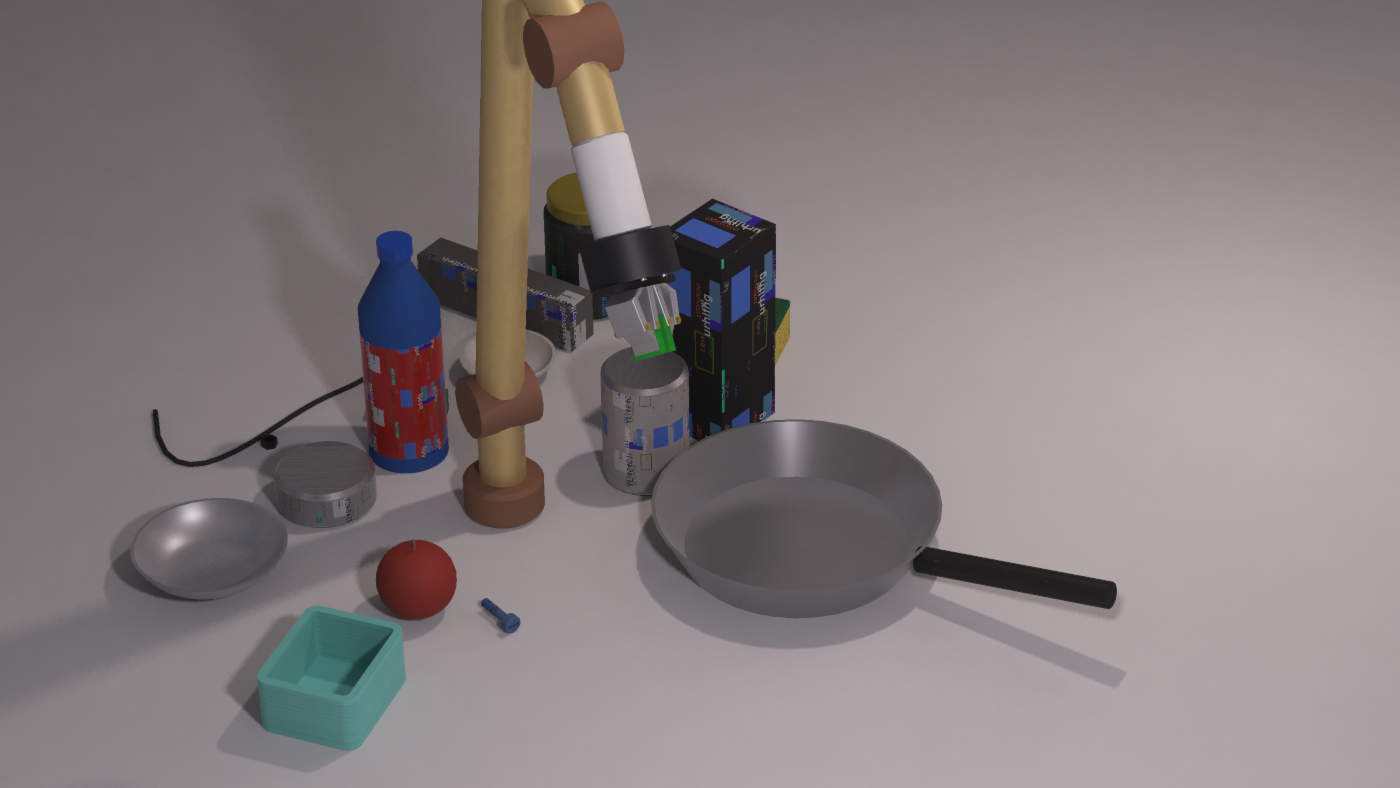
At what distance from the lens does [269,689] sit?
8.090 ft

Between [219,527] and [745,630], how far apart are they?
0.456 m

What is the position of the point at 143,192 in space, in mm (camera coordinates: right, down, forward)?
(-546, -198, 3161)

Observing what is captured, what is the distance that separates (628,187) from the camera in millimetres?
2320

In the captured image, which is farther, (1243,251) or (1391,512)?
(1243,251)

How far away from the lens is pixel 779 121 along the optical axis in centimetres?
326.7

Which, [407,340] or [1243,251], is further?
[1243,251]

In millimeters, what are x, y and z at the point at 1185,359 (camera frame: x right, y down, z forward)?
(438, -31, 2907)

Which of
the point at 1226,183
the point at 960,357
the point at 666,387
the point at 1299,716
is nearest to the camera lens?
the point at 1299,716

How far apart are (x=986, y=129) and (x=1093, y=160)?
119 mm

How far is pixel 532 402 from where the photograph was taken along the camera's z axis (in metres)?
2.653

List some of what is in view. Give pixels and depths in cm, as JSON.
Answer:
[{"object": "can", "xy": [325, 484], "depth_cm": 270.0}, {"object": "bowl", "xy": [209, 547], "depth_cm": 268.0}]

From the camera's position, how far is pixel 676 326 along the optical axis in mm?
2757

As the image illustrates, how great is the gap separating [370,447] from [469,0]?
0.851 metres

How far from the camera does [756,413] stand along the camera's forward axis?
281.7 cm

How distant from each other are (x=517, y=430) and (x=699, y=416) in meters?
0.194

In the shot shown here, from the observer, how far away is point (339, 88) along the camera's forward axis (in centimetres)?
333.0

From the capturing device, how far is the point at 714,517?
2.709 m
